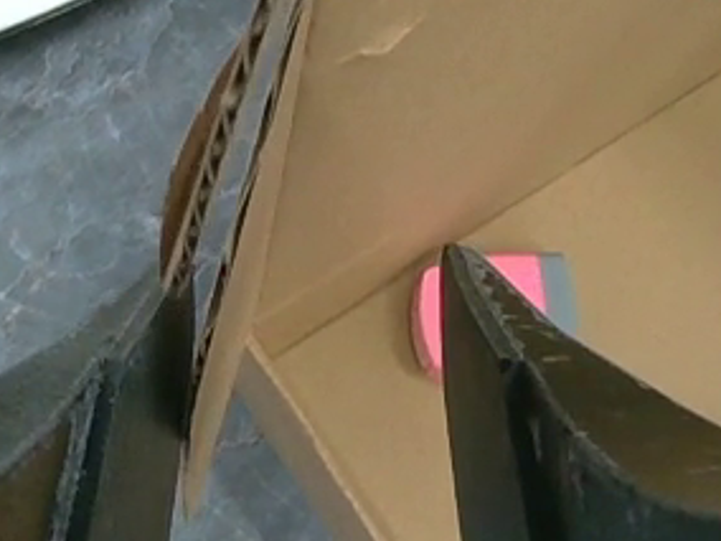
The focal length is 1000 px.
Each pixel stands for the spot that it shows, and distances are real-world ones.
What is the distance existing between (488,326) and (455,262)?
26mm

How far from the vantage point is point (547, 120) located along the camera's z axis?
11.28 inches

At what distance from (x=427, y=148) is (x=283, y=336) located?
10.7 cm

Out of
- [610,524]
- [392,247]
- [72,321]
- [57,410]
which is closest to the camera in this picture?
[610,524]

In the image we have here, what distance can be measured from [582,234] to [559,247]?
1.1 centimetres

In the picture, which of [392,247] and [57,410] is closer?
[57,410]

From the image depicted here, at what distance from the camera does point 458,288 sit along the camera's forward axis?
127mm

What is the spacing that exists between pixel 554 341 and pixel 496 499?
19 millimetres

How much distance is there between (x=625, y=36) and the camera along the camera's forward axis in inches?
10.29

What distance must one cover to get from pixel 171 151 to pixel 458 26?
0.659 ft

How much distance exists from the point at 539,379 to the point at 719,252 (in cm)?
30.8

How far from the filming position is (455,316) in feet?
0.407

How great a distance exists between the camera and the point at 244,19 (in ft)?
1.260

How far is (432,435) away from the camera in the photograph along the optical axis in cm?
34.0

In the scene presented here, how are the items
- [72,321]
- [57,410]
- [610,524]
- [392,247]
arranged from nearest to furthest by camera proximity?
[610,524], [57,410], [392,247], [72,321]

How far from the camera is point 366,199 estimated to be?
9.63 inches

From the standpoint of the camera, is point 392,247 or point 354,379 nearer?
point 392,247

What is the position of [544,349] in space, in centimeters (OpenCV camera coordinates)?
(1.9, 0.8, 10.4)

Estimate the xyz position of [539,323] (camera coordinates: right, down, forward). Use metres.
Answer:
(0.020, 0.006, 0.113)

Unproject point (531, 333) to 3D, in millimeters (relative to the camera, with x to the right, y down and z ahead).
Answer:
(18, 6, 108)

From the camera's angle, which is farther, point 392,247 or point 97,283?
point 97,283

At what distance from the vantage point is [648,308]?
1.204 feet

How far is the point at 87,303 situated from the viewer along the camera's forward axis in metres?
0.339
